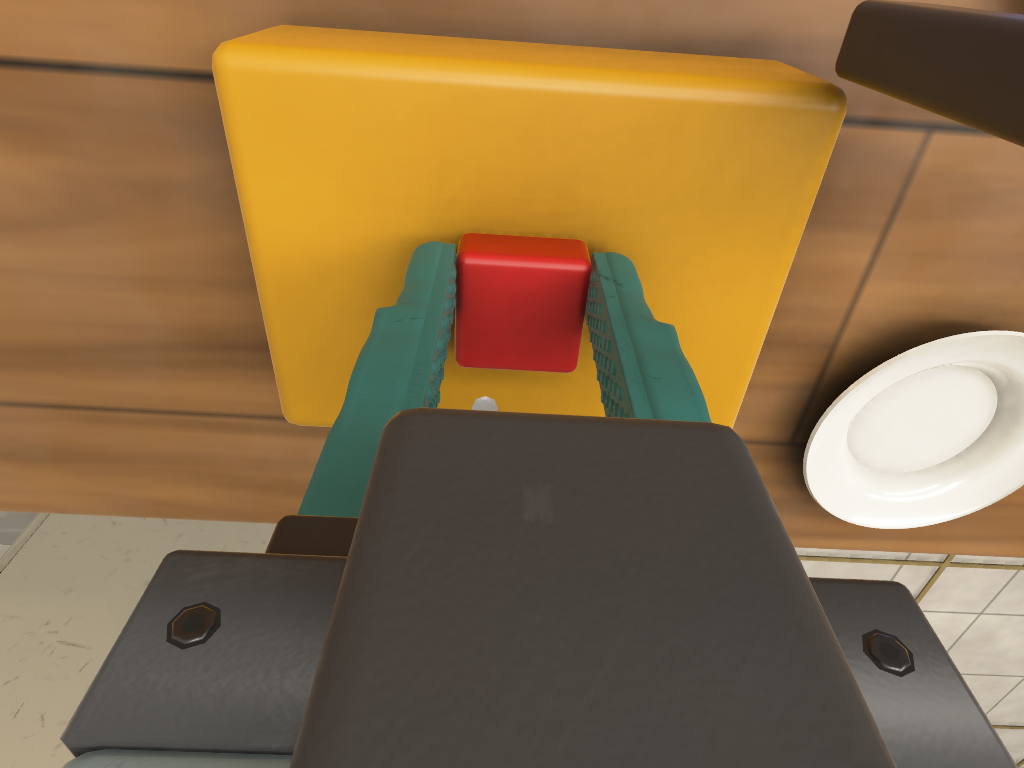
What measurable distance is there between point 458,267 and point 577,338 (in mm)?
39

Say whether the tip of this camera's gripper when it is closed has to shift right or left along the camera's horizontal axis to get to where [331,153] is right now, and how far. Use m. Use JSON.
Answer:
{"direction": "left", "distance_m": 0.050}

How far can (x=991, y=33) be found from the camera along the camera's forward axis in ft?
0.315

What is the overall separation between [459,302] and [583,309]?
0.034 meters

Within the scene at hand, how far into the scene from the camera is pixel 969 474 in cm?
27.5

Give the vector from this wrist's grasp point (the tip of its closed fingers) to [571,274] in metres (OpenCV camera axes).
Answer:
(0.013, 0.002, -0.010)

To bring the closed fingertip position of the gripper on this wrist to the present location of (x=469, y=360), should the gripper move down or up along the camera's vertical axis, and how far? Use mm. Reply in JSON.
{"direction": "down", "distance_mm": 23}

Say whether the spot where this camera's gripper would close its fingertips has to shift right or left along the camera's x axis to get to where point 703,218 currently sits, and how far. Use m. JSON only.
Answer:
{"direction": "right", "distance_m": 0.050}

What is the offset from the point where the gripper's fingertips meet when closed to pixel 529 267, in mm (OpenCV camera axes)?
(2, 0, -11)

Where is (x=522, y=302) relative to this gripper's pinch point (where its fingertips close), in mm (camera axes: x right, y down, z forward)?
(0, 8, -5)

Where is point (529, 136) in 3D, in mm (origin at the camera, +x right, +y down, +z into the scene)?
(4, -63, 153)

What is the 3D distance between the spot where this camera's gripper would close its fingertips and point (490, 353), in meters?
0.024

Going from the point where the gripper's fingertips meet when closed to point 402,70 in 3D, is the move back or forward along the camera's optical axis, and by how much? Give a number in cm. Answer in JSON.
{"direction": "back", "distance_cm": 2.1}

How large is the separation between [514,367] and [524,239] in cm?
3.6

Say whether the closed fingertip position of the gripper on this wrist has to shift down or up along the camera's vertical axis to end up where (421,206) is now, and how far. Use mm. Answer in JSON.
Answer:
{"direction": "up", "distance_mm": 18}

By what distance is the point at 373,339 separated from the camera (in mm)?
118

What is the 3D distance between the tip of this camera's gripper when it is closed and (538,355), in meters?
0.023

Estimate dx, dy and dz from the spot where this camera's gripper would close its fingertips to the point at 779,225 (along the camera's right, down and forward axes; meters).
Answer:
(0.071, -0.014, 0.000)

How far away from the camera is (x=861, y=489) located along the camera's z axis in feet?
0.916

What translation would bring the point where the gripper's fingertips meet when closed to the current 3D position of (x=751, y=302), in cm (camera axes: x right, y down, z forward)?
(6.9, 0.6, 1.4)
